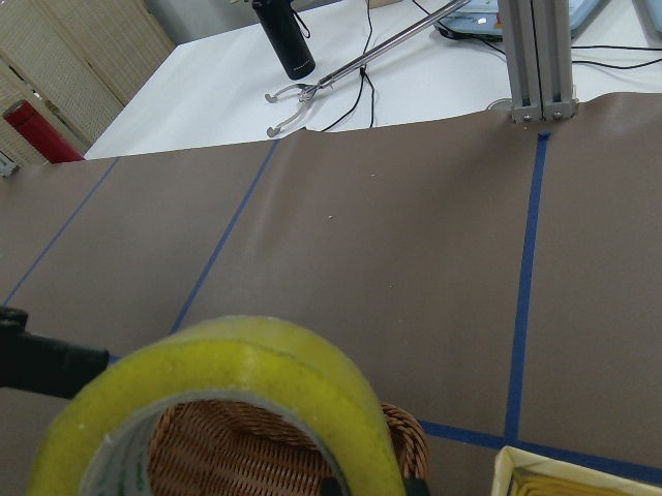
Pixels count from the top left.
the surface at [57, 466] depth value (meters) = 0.13
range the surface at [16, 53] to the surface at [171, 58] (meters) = 0.53
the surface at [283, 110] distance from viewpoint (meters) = 1.03
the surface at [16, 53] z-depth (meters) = 1.58
